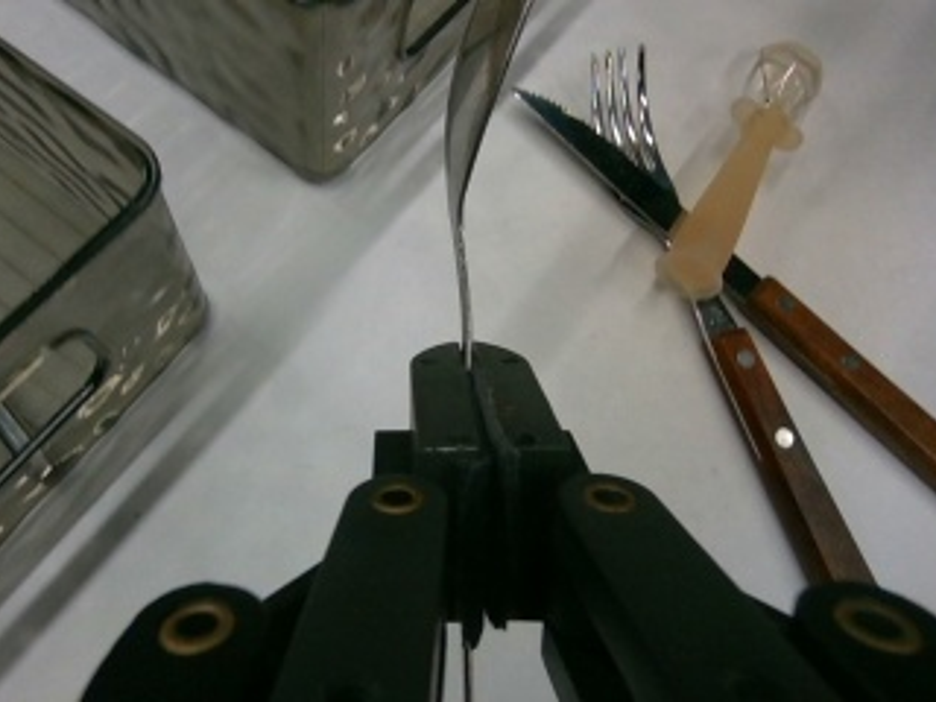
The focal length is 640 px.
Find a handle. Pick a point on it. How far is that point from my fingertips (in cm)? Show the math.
Where the fingertips would meet: pixel (466, 393), depth ≈ 11.4 cm
Handle: pixel (916, 440), depth ≈ 19.8 cm
Forward = object depth − fingertip depth = 19.8 − 11.4 = 8.4 cm
Right of the fingertips ≈ 14.9 cm
Down from the fingertips ≈ 2.0 cm
Total distance = √(forward² + right² + down²) = √(8.4² + 14.9² + 2.0²) = 17.2 cm
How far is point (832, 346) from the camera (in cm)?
20.4
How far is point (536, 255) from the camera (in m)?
0.214
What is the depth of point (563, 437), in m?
0.082
